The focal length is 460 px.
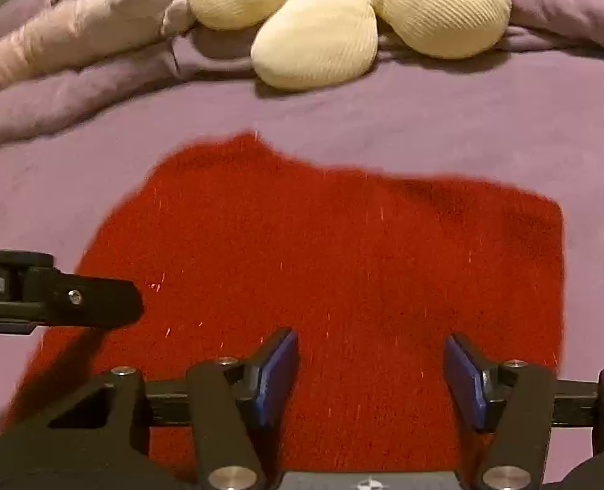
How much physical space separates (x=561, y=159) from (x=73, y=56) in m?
0.772

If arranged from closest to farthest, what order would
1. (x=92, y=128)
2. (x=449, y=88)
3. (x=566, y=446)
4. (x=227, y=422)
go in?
(x=227, y=422) < (x=566, y=446) < (x=449, y=88) < (x=92, y=128)

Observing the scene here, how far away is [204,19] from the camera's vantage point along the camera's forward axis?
625 millimetres

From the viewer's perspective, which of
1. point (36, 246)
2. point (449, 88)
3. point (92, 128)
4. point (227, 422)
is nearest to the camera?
point (227, 422)

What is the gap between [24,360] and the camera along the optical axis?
0.305 m

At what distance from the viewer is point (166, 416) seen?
0.092 meters

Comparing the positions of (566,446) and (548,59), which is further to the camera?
(548,59)

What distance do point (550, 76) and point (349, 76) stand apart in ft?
0.810

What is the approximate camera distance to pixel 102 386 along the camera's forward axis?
8.5 cm

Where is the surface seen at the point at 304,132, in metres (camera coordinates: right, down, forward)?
(0.001, -0.117, 0.477)

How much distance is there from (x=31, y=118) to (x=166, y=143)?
14.56 inches

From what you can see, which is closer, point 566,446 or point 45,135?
point 566,446

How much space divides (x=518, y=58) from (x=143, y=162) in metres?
0.483

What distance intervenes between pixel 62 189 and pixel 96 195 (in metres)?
0.076

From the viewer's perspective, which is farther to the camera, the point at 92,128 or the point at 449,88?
the point at 92,128

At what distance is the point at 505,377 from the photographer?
9.0cm

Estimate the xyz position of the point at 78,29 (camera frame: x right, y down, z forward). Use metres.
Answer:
(-0.394, -0.356, 0.669)

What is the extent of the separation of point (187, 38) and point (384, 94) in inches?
14.24

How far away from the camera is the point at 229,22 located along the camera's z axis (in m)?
0.619

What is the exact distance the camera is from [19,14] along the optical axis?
838mm

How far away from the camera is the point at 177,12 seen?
26.04 inches

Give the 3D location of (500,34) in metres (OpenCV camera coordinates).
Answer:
(0.239, -0.263, 0.498)

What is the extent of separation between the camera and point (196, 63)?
665 mm
